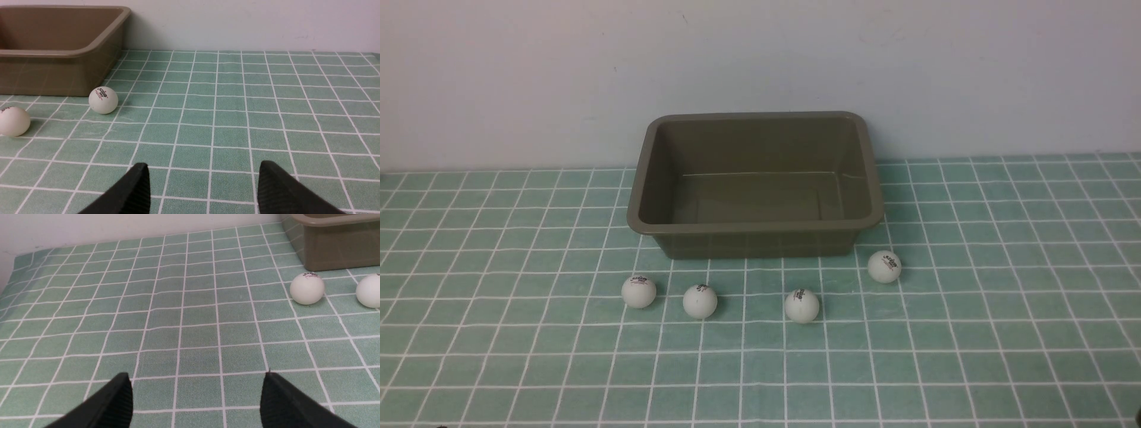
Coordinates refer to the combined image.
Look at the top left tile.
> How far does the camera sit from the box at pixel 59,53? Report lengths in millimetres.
361
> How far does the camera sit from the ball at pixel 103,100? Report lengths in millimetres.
376
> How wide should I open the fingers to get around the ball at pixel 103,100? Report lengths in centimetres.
3.9
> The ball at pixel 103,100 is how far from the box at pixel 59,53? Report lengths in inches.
3.2
